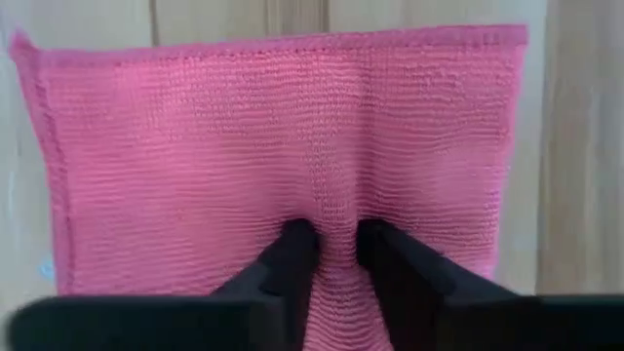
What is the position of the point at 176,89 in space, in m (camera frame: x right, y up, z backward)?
(-0.041, 0.026, -0.094)

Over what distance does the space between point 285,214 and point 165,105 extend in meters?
0.05

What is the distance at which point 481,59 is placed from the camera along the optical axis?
89 mm

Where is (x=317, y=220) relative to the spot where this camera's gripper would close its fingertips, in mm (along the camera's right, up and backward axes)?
(-9, 6, 13)

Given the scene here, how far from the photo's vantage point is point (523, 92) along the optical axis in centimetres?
8.8

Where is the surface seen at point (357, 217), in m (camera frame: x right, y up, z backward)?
(0.013, -0.012, -0.096)

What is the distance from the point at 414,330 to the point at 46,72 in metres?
0.12

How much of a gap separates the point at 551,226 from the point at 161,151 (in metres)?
0.12

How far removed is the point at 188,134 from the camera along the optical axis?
0.10m

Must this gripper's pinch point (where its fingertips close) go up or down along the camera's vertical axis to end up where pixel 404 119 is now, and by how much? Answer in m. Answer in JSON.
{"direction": "up", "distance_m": 0.036}

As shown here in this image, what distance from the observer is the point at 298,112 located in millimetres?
92

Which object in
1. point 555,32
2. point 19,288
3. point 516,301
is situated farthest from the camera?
point 19,288

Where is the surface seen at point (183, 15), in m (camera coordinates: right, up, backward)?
(-0.037, 0.047, -0.090)

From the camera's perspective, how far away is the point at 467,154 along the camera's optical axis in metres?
0.09

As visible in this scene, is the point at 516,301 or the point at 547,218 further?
the point at 547,218

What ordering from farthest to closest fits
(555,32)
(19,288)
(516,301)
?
(19,288) > (555,32) > (516,301)

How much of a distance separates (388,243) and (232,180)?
0.05 meters

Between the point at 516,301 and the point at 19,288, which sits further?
the point at 19,288

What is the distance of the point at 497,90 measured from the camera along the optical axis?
0.295 feet

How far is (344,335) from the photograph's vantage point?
100 millimetres

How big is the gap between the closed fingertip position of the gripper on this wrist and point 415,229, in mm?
25

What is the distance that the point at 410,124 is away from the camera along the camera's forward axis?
92mm

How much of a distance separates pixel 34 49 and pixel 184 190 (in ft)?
0.20

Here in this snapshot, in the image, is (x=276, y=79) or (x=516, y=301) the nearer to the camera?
(x=516, y=301)

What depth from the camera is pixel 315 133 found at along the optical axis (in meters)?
0.09

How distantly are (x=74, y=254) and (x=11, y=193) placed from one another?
29 mm

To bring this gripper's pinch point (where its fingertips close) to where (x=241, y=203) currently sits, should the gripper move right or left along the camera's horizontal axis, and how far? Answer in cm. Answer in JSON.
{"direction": "left", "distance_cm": 3.3}
